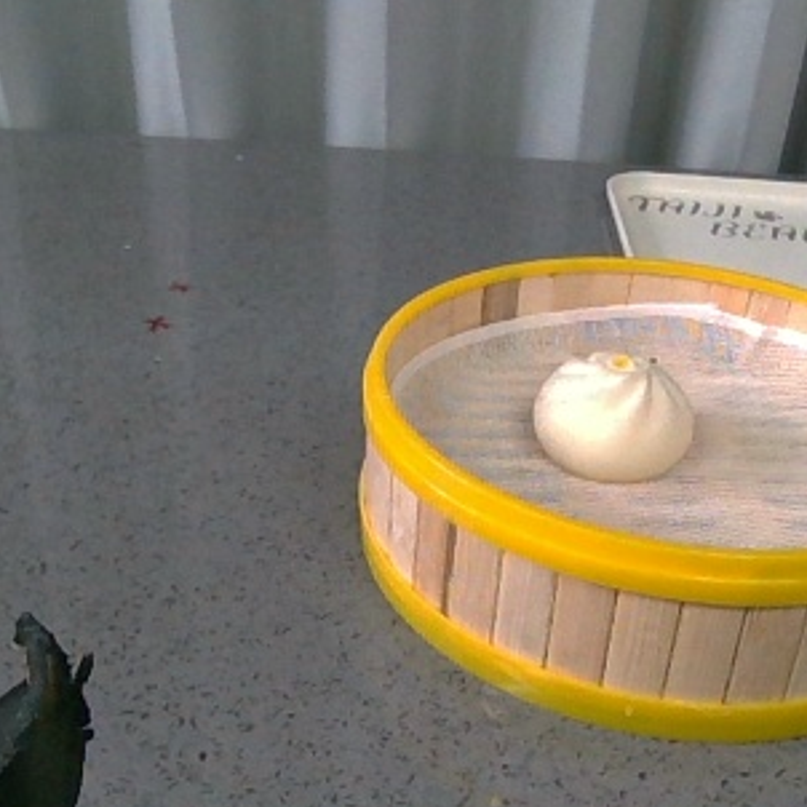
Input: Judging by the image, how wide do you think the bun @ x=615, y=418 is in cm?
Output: About 5.7 centimetres across.
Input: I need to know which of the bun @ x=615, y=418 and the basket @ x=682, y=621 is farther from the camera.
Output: The bun is more distant.
